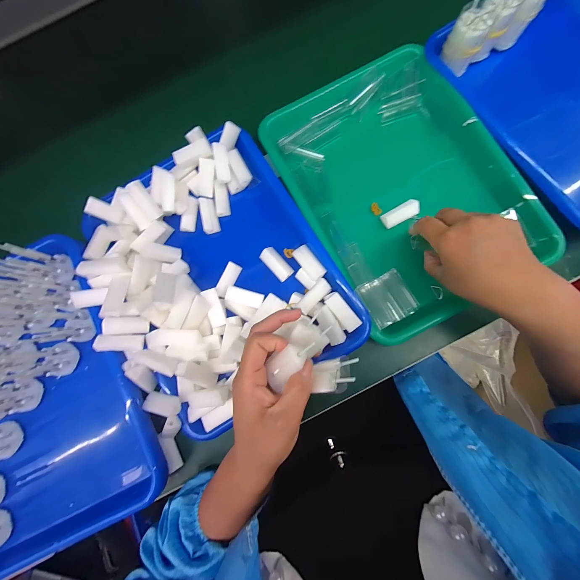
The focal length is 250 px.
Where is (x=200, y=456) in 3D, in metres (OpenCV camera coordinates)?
(-0.113, 0.211, 0.318)

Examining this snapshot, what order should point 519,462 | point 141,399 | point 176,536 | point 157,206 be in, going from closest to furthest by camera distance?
1. point 519,462
2. point 176,536
3. point 141,399
4. point 157,206

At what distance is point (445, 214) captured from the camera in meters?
0.271

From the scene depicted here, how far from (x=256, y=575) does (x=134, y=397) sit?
0.207 m

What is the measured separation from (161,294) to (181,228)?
0.101m

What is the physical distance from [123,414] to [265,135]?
39.9 cm

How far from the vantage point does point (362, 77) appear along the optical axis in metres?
0.339

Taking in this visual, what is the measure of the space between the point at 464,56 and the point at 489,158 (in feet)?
0.428

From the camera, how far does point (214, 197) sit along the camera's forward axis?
1.097ft

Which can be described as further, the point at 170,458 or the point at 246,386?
the point at 170,458

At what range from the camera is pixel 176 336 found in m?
0.288

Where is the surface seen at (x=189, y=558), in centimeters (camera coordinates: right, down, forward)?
(-8.9, 24.0, 22.4)

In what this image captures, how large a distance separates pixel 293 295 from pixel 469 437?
0.207 metres

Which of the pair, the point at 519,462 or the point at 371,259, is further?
the point at 371,259

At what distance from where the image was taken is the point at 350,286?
0.972 ft

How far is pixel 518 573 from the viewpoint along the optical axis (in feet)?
0.416

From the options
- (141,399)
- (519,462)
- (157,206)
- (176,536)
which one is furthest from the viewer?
(157,206)

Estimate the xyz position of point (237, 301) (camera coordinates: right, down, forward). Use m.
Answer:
(-0.064, 0.015, 0.305)

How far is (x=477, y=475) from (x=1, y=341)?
50.5cm

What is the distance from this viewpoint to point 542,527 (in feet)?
0.466

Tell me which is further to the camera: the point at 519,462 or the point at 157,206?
the point at 157,206

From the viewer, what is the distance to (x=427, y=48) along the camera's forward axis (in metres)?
0.325

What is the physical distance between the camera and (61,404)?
12.53 inches
